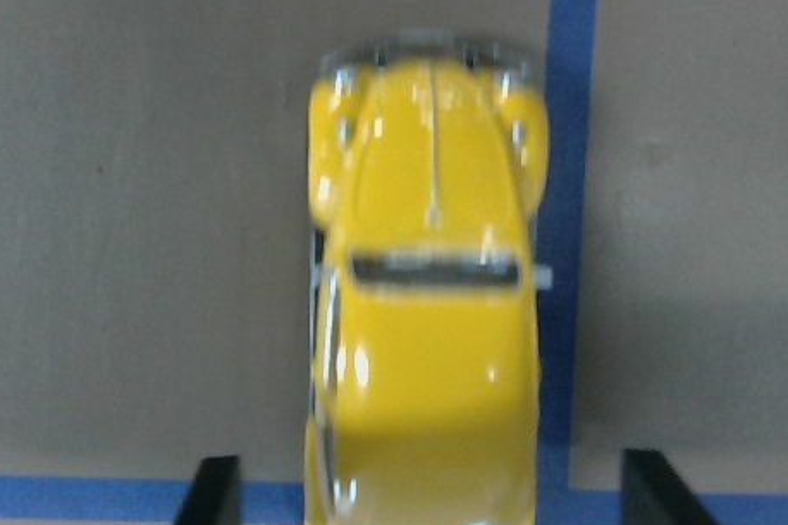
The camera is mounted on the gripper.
distance from camera to the car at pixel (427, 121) - 145mm
Fingers up or down in cam image for the car - up
